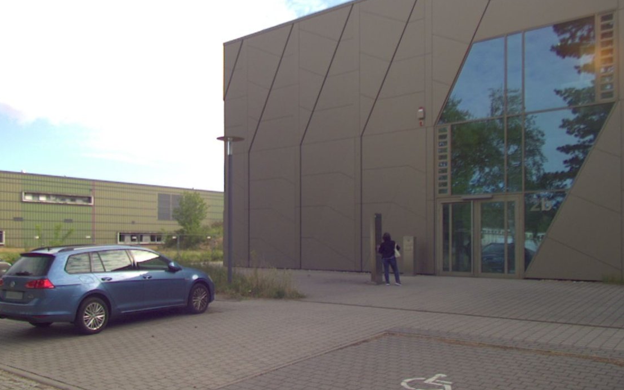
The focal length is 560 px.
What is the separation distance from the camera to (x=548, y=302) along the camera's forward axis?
1271 cm

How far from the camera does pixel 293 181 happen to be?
22.7 m

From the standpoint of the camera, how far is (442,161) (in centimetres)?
1943

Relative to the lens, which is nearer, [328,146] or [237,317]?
[237,317]

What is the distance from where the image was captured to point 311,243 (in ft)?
72.3

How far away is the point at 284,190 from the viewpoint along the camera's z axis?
22953mm

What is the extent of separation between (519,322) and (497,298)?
11.4 ft

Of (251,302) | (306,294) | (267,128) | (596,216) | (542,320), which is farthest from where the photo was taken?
(267,128)

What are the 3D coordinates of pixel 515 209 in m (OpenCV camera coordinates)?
(6.12, 0.48, 17.99)

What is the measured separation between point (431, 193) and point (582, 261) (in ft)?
15.9

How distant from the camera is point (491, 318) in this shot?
34.2 feet

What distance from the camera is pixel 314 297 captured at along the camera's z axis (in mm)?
14195

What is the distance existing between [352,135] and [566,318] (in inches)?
475

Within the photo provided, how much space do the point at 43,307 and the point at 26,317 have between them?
1.30ft

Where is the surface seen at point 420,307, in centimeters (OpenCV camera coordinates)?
(226, 231, 1203)

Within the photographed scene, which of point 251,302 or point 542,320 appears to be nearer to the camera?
point 542,320

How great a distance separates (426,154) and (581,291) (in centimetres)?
680

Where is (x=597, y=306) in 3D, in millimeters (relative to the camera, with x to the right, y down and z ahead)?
(5692, 2204, 11980)

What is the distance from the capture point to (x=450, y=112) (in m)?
19.6

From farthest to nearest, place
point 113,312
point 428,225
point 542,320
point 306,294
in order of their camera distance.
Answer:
point 428,225
point 306,294
point 542,320
point 113,312

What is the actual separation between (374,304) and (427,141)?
851cm

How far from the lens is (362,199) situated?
2092 centimetres
